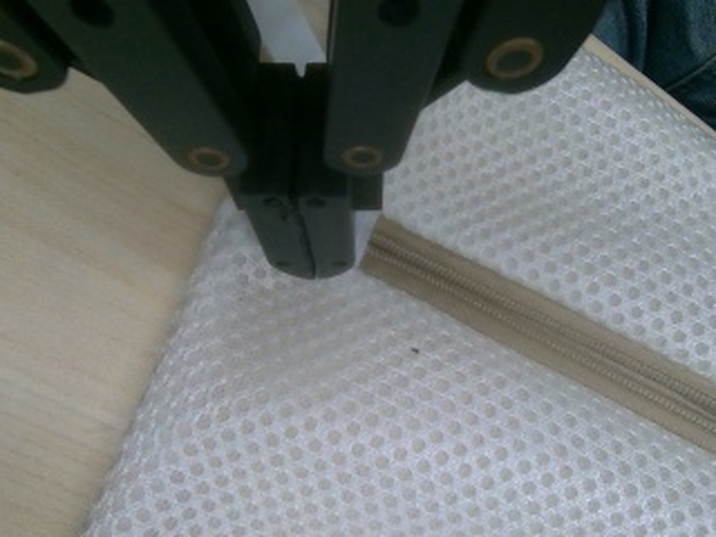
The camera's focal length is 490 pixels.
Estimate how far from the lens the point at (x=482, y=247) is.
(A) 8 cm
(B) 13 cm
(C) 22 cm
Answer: B
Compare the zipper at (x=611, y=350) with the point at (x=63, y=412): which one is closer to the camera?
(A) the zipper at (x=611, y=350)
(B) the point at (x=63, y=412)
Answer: B
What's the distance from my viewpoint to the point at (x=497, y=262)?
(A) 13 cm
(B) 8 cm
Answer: A
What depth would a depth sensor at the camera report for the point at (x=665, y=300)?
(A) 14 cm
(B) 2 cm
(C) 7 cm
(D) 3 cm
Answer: A
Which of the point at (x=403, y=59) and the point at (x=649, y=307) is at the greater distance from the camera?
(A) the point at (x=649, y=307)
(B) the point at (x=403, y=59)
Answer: A
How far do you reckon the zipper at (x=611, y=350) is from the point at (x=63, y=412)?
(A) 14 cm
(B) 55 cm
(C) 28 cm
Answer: A
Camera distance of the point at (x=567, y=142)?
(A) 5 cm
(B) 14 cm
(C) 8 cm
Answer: B
